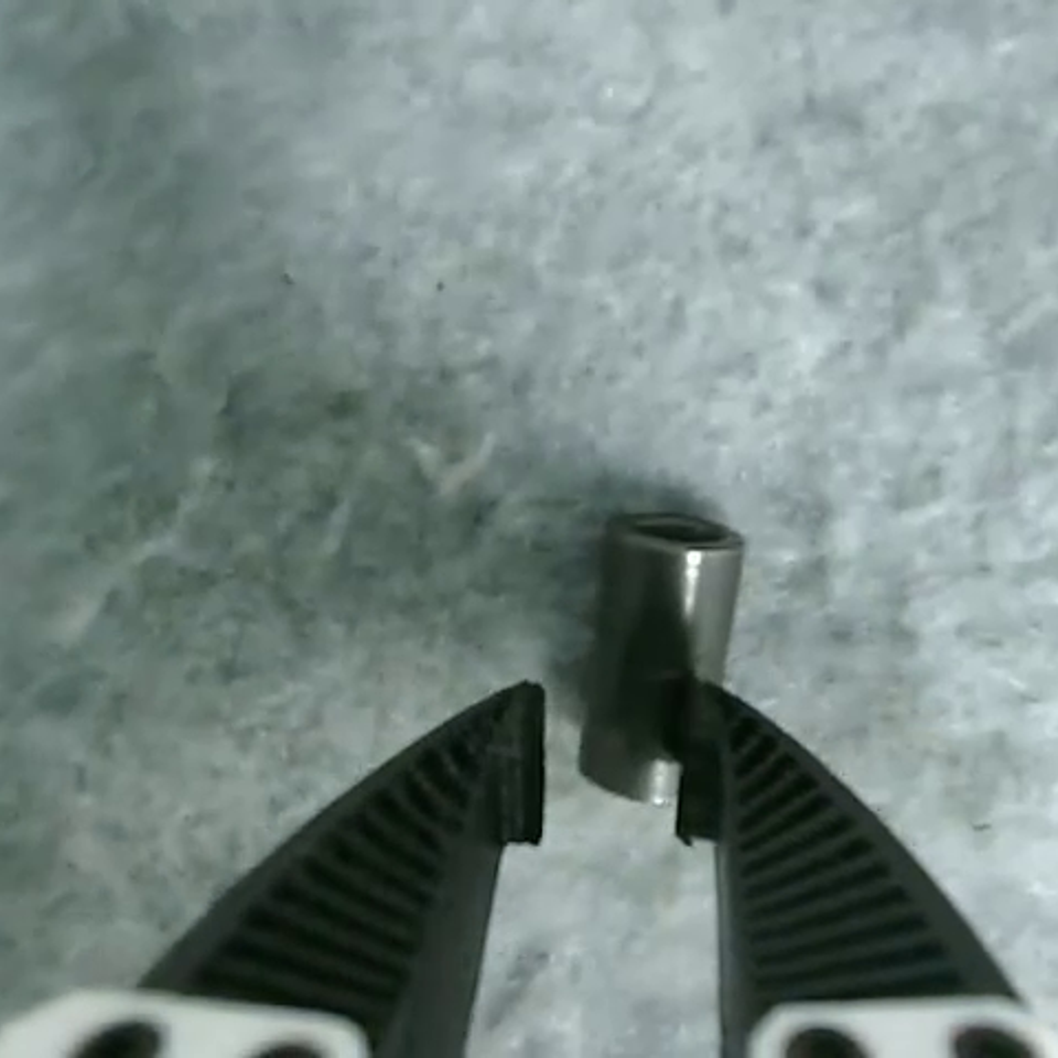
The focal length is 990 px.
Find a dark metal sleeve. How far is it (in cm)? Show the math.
Pixel: (671, 578)
Opposite edges: (642, 799), (678, 517)
Apparent size = √((678 - 642)² + (799 - 517)²) = 284 px
Physical size ≈ 3.6 cm
Depth = focal length × physical size / apparent size = 990 × 3.6 / 284 = 12.5 cm
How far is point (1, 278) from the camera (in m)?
0.139
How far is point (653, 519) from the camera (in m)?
0.134
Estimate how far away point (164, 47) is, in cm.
13.1
